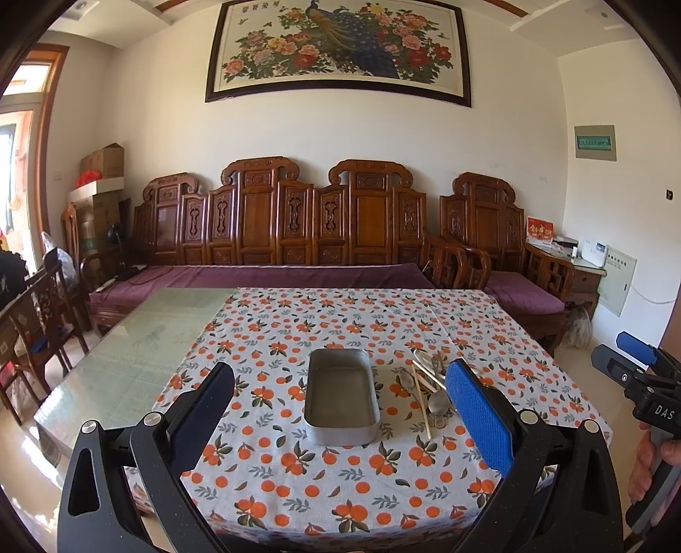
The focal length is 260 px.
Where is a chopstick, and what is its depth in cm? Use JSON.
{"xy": [419, 394], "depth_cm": 48.4}
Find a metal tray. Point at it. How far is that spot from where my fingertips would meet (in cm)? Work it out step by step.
Where the fingertips would meet: at (339, 357), depth ≈ 13.1 cm
Metal tray: at (341, 406), depth ≈ 46.4 cm
Forward = object depth − fingertip depth = 46.4 − 13.1 = 33.3 cm
Right of the fingertips ≈ 0.3 cm
Down from the fingertips ≈ 18.7 cm
Distance = √(forward² + right² + down²) = √(33.3² + 0.3² + 18.7²) = 38.2 cm
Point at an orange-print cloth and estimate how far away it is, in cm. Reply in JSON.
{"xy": [261, 483], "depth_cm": 30.3}
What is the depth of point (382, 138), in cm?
144.7
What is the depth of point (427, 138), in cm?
143.7
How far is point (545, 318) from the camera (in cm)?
108.0
